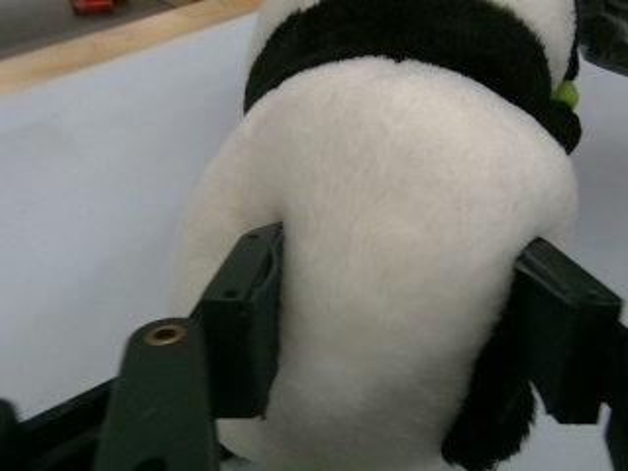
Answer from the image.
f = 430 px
Can you see whether the surface at column 152, row 185 or the surface at column 338, row 352 is farther from the camera? the surface at column 152, row 185
Which is closer to the camera if you compare the white rump located at column 399, row 295 and the surface at column 183, row 73? the white rump located at column 399, row 295
From the camera, how far is the surface at column 454, row 305? Give it in meters. 0.084 m
The surface at column 220, row 103 closer than the surface at column 256, row 159? (Y/N) N
what depth is the surface at column 283, row 291 at
Give it in meters. 0.095 m
